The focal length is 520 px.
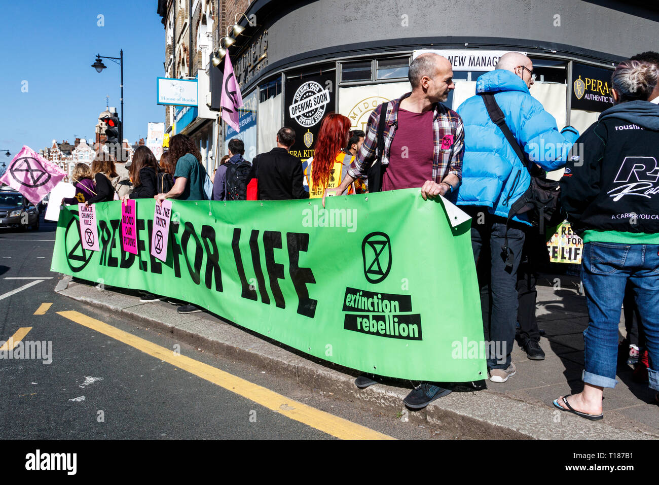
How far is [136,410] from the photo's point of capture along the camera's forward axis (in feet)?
10.5

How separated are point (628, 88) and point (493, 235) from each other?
3.66ft

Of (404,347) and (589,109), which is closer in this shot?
(404,347)

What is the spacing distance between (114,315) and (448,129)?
4371mm

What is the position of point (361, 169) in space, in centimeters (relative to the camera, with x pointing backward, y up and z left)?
(-347, 49, -21)

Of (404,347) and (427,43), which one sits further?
(427,43)

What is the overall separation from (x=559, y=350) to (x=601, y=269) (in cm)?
157

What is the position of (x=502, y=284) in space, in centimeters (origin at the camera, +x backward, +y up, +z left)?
(-337, -27, -112)

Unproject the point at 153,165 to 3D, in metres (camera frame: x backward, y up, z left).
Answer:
(-6.41, 0.95, 2.17)

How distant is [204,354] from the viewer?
14.3ft

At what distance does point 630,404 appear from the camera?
3014mm

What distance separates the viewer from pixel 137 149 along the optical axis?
639 cm

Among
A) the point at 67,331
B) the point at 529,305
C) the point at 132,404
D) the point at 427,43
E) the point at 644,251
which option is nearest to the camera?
the point at 644,251

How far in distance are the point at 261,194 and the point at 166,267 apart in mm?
1380

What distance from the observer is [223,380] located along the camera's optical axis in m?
3.73

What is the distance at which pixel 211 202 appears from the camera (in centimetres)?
506

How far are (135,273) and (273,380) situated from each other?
326 cm

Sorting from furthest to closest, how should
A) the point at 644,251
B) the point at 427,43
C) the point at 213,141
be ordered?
the point at 213,141
the point at 427,43
the point at 644,251

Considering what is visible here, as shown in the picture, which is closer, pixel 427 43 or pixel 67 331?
pixel 67 331

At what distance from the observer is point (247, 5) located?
12469mm

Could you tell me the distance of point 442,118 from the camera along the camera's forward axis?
10.4 ft

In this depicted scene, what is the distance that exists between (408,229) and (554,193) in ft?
3.49

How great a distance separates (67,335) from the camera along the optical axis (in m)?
4.97
